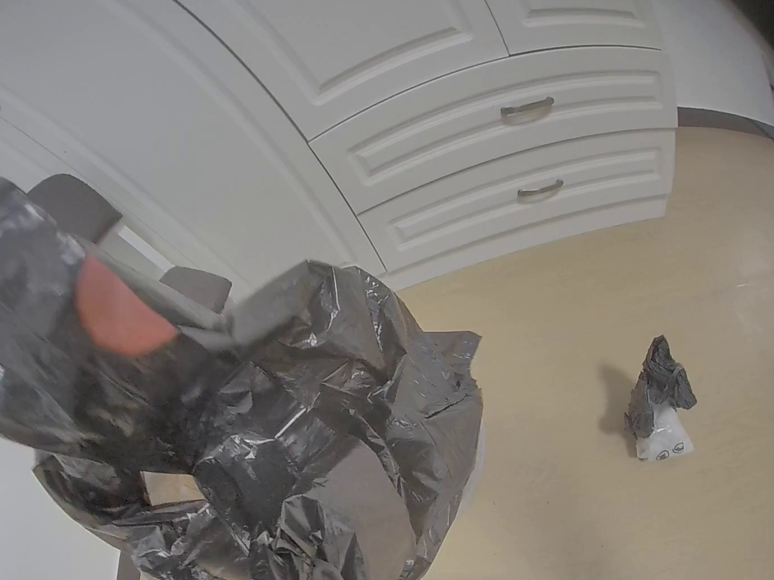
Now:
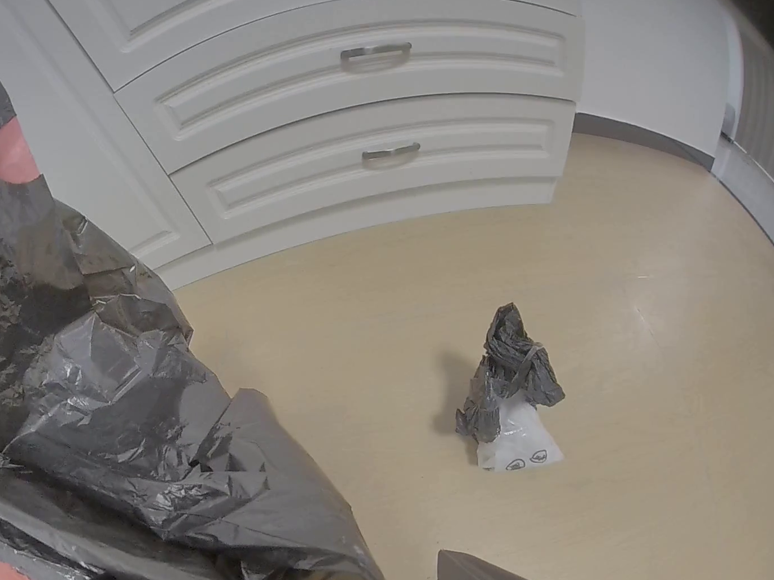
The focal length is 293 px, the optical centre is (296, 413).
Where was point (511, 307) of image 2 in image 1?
[662, 338]
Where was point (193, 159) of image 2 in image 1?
[379, 201]
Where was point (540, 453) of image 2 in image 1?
[679, 446]
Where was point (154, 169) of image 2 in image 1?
[343, 210]
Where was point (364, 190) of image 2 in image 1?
[518, 221]
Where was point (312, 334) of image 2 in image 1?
[493, 352]
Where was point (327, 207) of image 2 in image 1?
[486, 236]
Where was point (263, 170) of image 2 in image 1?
[437, 209]
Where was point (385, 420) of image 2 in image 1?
[565, 423]
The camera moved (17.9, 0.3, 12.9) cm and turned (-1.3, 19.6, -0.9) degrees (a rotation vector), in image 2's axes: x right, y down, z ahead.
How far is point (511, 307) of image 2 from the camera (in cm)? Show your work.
Match in image 1: (662, 338)
Lens distortion: too large to triangulate
Estimated depth ~ 23.2 cm
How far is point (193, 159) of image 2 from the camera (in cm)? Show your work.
Match in image 1: (379, 201)
Lens distortion: too large to triangulate
Estimated depth ~ 40.0 cm
